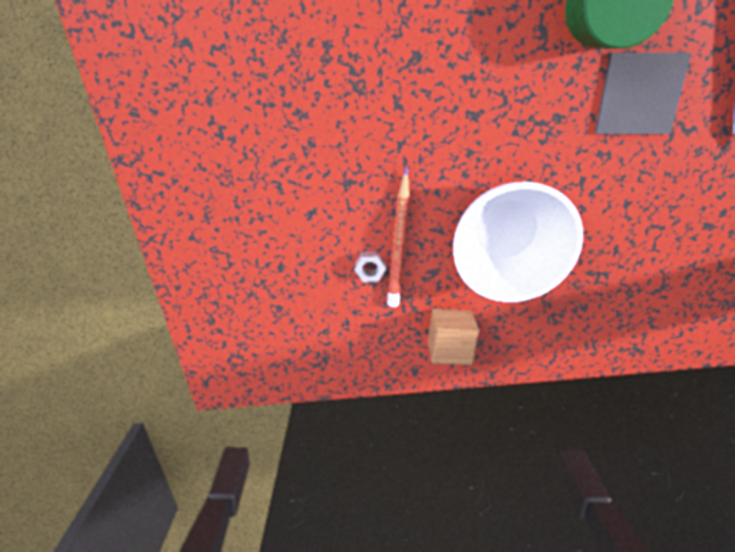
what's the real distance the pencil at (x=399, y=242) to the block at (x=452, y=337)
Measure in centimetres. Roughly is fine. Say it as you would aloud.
eight centimetres
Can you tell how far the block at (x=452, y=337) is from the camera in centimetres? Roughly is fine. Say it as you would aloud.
thirty-five centimetres
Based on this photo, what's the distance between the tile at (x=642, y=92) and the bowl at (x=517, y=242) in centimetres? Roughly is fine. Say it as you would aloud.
twelve centimetres
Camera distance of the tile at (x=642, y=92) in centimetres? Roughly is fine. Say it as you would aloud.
thirty centimetres
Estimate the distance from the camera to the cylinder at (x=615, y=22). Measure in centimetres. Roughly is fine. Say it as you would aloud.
twenty-six centimetres
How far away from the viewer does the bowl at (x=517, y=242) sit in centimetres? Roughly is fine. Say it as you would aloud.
thirty-five centimetres
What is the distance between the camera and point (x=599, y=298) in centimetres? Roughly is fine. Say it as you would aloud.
thirty-seven centimetres
